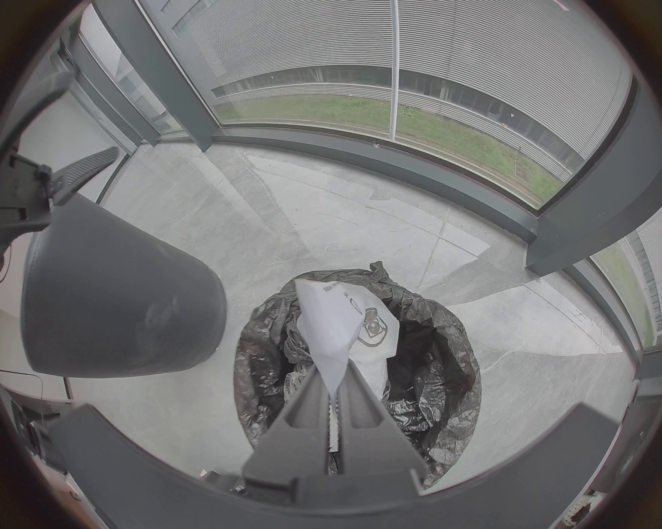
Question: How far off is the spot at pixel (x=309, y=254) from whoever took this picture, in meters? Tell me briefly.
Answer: The z-distance from the camera to the spot at pixel (x=309, y=254) is 0.429 m.

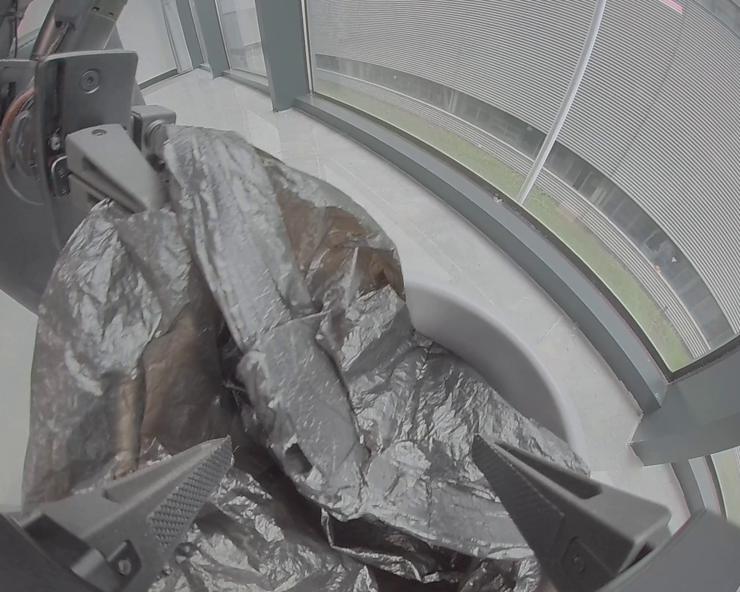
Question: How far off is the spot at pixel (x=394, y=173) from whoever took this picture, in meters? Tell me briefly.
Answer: The z-distance from the camera to the spot at pixel (x=394, y=173) is 0.595 m.

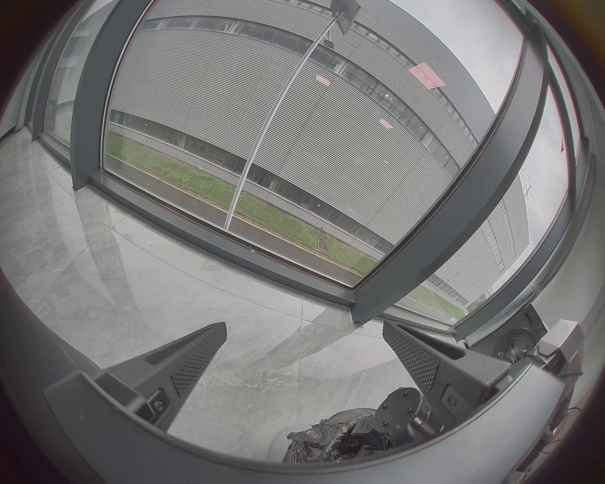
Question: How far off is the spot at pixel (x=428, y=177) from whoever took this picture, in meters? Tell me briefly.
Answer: The z-distance from the camera to the spot at pixel (x=428, y=177) is 0.450 m.

